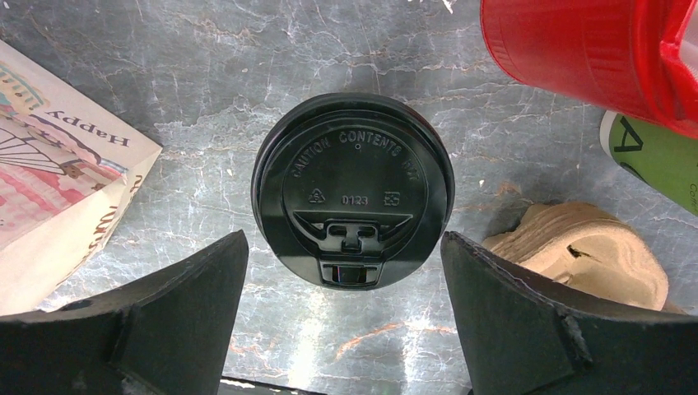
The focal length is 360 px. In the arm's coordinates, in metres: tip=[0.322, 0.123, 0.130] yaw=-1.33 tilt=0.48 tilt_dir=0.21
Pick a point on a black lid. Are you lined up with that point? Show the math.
Black lid: at (352, 177)
Spot straight below the gripper: (343, 232)
Gap right in the image ≈ 0.004 m
Gap up in the image ≈ 0.026 m
Image right, in the arm's axes = (cos(yaw), sin(yaw)) = (cos(-1.33), sin(-1.33)) = (0.238, -0.971)
Image up, in the arm's axes = (-sin(yaw), cos(yaw)) = (0.971, 0.238)
Move = gap right * image right + gap up * image up = 0.004 * (0.238, -0.971) + 0.026 * (0.971, 0.238) = (0.026, 0.002) m
Goal = tip + move = (0.322, 0.123) + (0.026, 0.002) = (0.348, 0.125) m
Length of the move = sqrt(0.026^2 + 0.002^2) = 0.026 m
Lined up (within 0.02 m)? 0.026 >= 0.02, so no
